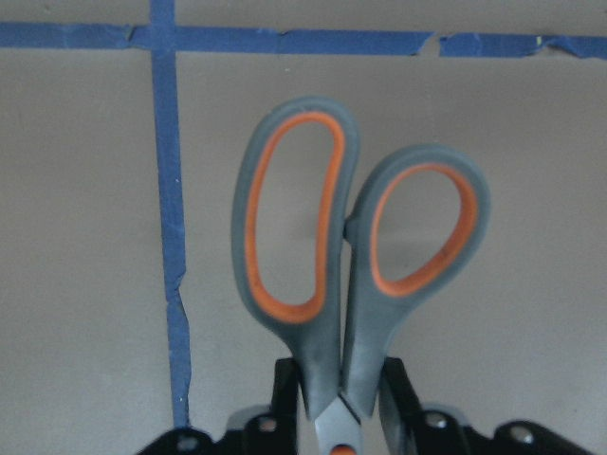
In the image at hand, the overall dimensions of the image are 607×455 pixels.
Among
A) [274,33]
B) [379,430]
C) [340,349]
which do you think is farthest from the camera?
[379,430]

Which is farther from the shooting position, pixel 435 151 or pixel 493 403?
pixel 493 403

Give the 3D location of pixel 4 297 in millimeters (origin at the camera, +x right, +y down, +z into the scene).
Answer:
(-138, 32, 200)

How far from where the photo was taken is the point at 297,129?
0.195 metres

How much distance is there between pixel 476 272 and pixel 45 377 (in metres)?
0.214

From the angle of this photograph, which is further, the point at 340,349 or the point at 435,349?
the point at 435,349

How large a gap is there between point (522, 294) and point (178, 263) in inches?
6.66

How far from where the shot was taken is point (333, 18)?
0.187 metres

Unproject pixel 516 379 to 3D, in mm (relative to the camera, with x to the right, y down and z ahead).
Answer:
(111, 80, 231)

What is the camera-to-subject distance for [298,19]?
0.186 m

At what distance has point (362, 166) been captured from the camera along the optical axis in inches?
7.92

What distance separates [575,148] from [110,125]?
212 millimetres

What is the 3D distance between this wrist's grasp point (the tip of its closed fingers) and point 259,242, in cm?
7.5

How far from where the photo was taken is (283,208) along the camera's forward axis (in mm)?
202

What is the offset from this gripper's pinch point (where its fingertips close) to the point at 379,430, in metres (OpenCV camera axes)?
(0.027, 0.050, 0.072)

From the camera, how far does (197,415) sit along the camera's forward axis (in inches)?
8.69

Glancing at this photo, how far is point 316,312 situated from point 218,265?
76 mm

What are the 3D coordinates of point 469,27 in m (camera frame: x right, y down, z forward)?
(0.072, -0.088, 0.193)

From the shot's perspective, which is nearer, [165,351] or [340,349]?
[340,349]

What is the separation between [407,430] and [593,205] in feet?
0.540

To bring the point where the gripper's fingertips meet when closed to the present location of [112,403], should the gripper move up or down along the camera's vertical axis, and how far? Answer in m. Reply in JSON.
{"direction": "down", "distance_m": 0.029}

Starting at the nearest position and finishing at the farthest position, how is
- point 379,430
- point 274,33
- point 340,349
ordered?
point 340,349 → point 274,33 → point 379,430

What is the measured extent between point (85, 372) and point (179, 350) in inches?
1.80

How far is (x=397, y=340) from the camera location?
0.221 metres

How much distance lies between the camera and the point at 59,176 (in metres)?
0.192

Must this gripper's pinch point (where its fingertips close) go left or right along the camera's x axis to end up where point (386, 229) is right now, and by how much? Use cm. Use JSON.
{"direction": "right", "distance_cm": 2.7}

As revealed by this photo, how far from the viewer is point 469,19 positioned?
7.56 inches
